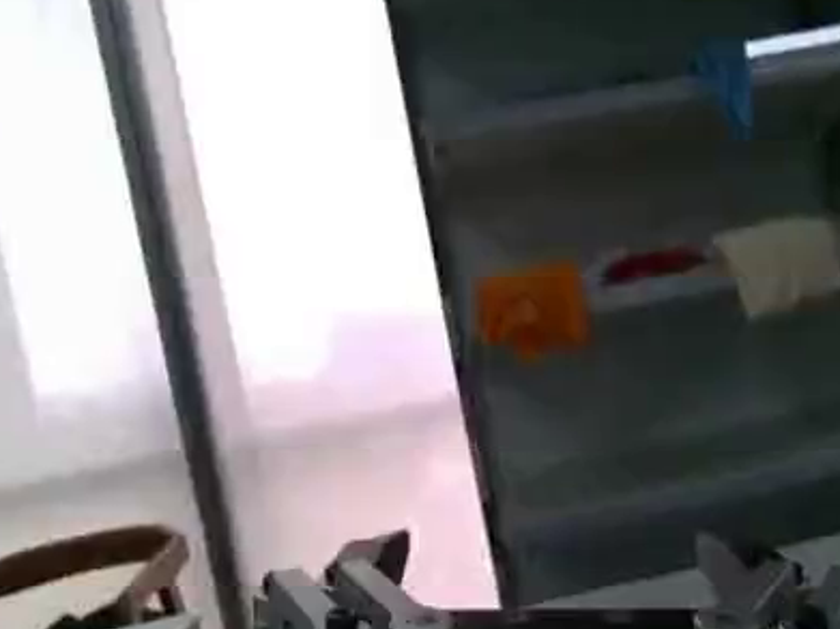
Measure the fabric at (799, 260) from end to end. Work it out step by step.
True span ~ 19.5 cm
Edges: (733, 277), (837, 252)
Span in the image = sqrt((837 - 733)**2 + (277 - 252)**2) = 107 px
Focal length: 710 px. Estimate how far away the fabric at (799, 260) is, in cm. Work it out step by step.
Depth = focal length * true span / span in the image = 710 * 19.5 / 107 = 129.4 cm
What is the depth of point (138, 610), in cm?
134.3
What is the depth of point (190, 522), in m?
1.795
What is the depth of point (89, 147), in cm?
173.9
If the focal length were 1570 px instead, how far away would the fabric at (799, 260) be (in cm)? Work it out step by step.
Depth = focal length * true span / span in the image = 1570 * 19.5 / 107 = 286.1 cm
